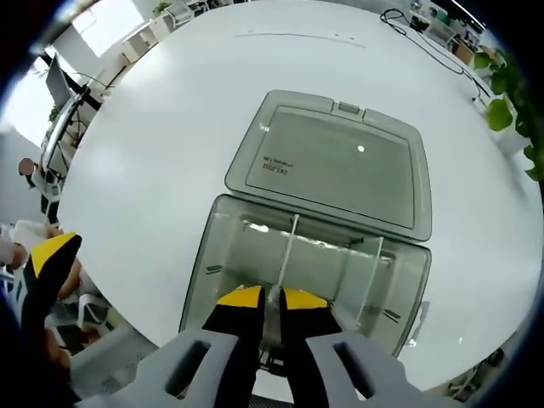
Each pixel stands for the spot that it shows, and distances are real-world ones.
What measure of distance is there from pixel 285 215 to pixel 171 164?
0.516 feet

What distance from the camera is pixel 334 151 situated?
0.455ft

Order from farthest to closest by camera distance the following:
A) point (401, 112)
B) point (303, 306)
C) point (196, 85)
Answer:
1. point (196, 85)
2. point (401, 112)
3. point (303, 306)

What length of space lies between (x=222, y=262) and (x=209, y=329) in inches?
3.54

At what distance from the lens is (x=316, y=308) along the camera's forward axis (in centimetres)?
8.5

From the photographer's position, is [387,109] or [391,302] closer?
[391,302]

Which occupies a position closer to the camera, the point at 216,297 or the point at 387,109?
the point at 216,297

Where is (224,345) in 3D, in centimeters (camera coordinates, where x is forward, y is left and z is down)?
(5.3, 1.9, 5.4)

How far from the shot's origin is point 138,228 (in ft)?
0.58

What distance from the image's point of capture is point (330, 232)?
13.5 cm

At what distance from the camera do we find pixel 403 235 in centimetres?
10.3

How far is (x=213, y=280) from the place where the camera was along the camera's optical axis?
0.14 m

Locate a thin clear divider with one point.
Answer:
[286,247]

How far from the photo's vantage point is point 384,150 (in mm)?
134

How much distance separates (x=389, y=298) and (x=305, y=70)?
0.30 meters

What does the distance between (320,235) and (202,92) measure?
10.10 inches

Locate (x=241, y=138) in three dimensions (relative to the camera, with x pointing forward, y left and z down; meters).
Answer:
(0.184, 0.034, -0.076)

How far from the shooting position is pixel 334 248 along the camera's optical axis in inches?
5.68

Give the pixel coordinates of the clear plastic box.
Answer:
(223, 255)
